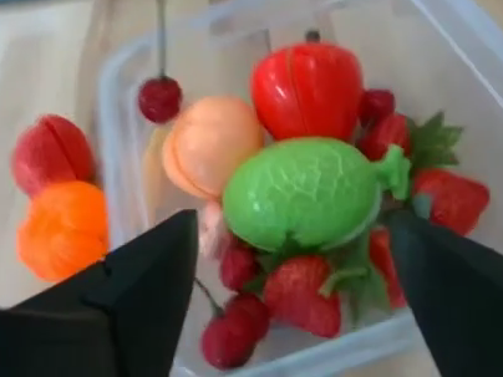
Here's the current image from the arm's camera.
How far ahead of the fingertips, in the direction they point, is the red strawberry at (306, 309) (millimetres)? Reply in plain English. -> Along the tool axis, the red strawberry at (306, 309) sits beyond the tool tip by 30 mm.
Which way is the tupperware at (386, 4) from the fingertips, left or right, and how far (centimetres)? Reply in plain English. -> The lateral offset of the tupperware at (386, 4) from the gripper fingertips is 7.6 cm to the right.
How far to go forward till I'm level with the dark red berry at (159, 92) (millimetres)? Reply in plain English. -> The approach depth from the fingertips to the dark red berry at (159, 92) is about 102 mm.
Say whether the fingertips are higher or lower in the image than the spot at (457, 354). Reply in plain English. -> The fingertips are higher in the image.
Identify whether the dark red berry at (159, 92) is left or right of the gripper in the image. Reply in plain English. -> To line up with the dark red berry at (159, 92), the gripper must shift left.
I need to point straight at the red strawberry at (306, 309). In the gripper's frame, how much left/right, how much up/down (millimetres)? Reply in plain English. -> The alignment correction needed for the red strawberry at (306, 309) in the gripper's frame is 8 mm to the right and 53 mm down.
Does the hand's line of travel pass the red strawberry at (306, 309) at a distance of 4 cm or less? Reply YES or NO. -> NO
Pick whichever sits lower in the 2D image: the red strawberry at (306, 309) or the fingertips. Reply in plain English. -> The red strawberry at (306, 309) is lower in the 2D image.
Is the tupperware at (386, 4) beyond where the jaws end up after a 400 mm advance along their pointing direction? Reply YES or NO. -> NO
